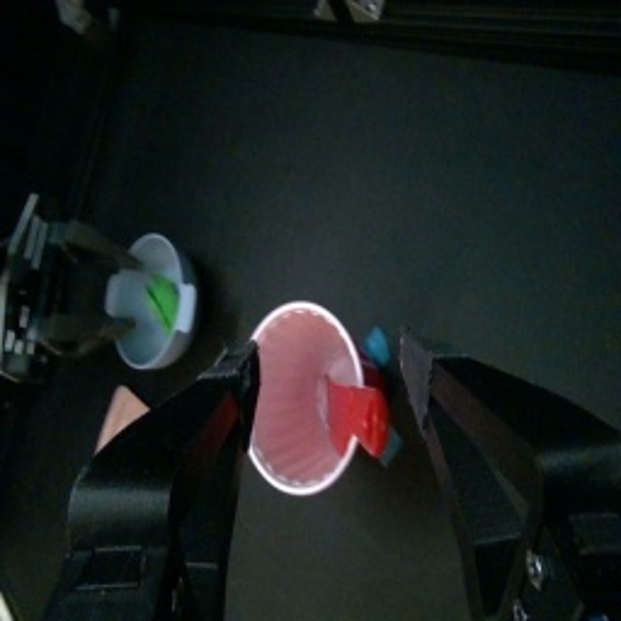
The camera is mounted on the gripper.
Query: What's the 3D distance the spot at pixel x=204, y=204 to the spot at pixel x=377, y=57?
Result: They're about 27.0 cm apart.
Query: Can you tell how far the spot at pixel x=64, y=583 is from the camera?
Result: It's about 6.7 cm away.
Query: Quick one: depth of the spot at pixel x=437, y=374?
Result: The spot at pixel x=437, y=374 sits about 11.2 cm away.
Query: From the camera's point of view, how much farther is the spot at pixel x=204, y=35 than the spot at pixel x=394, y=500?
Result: The spot at pixel x=204, y=35 is farther by 27.4 cm.
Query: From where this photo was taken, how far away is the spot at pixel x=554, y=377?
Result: About 27.7 cm.
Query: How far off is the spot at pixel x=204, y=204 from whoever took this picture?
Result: The spot at pixel x=204, y=204 sits about 53.5 cm away.
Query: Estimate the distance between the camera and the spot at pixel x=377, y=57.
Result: About 40.9 cm.
